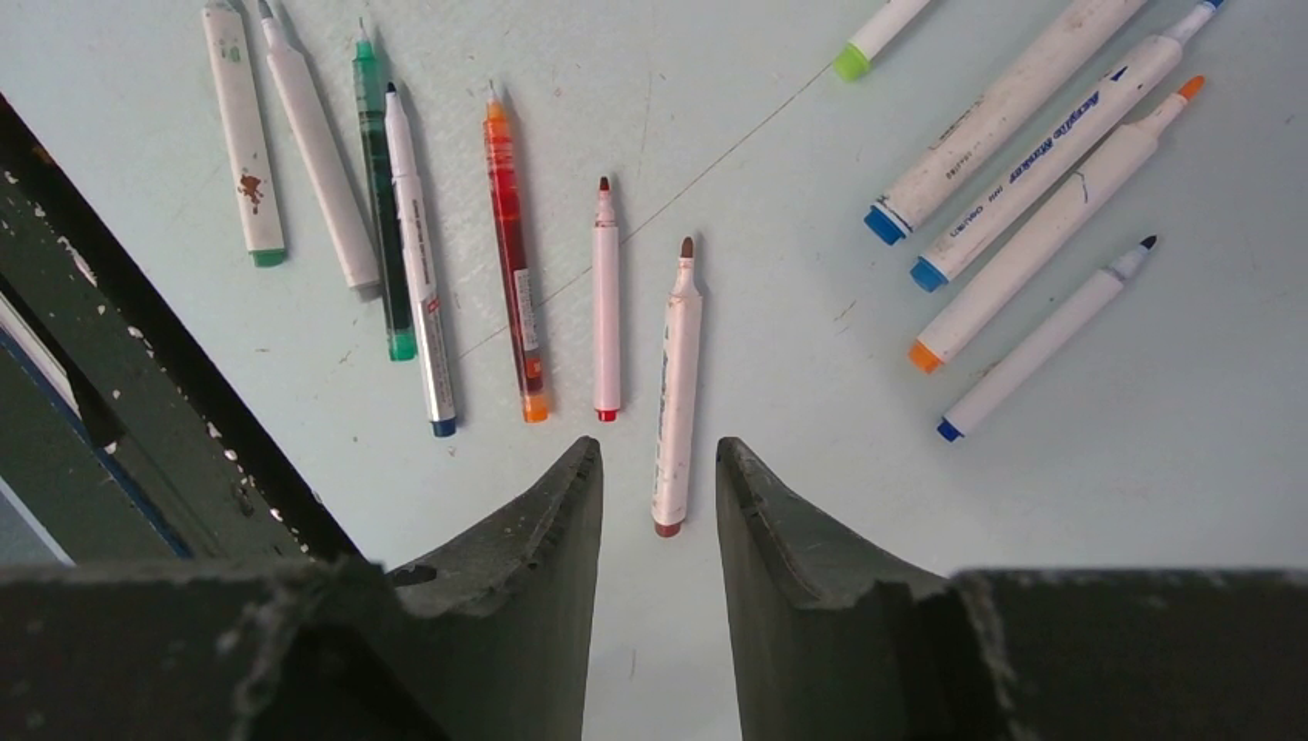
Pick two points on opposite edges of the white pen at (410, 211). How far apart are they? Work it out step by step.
Real span ~ 13.2 cm
Opposite edges: (391, 84), (445, 436)
Span in the image = sqrt((445 - 391)**2 + (436 - 84)**2) = 356 px
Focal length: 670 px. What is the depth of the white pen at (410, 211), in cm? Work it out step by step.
Depth = focal length * real span / span in the image = 670 * 13.2 / 356 = 24.8 cm
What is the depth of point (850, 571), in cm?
7.5
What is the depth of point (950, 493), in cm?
23.7
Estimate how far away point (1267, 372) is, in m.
0.208
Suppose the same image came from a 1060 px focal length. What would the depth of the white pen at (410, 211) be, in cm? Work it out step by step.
Depth = focal length * real span / span in the image = 1060 * 13.2 / 356 = 39.3 cm
